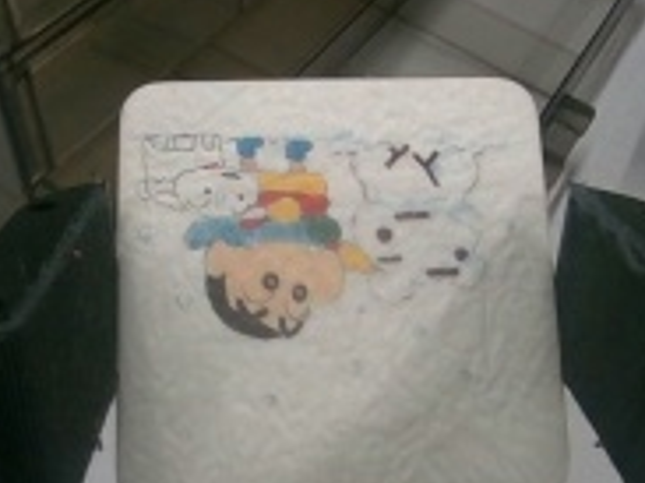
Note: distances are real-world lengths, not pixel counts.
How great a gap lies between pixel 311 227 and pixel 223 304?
0.049 ft

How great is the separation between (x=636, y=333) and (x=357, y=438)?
34 millimetres

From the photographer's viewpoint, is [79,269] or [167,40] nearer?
[79,269]

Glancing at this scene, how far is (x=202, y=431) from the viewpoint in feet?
0.303

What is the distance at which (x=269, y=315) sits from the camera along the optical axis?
96mm

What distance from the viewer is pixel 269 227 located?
98mm

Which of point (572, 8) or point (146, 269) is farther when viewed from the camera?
point (572, 8)

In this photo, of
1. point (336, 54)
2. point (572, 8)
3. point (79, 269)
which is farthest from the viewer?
point (572, 8)

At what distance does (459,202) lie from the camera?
0.101 metres

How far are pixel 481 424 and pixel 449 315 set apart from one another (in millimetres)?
14

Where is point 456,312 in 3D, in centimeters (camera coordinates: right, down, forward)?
(1.7, 0.9, 9.8)

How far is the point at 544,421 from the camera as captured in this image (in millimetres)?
97

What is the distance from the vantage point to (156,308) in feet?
0.312

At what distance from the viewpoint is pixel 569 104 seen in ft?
0.764

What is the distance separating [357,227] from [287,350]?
0.060ft

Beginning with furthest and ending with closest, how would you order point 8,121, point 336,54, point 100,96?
point 336,54 → point 100,96 → point 8,121

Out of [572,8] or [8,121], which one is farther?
[572,8]

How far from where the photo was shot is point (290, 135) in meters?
0.102

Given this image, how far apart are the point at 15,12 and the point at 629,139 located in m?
0.193

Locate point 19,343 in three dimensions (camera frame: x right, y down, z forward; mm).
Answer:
(-27, 9, 67)

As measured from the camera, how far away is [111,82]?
173 mm

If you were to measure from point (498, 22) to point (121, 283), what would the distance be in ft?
0.738

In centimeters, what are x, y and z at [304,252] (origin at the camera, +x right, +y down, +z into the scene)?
(-0.2, 0.2, 9.8)
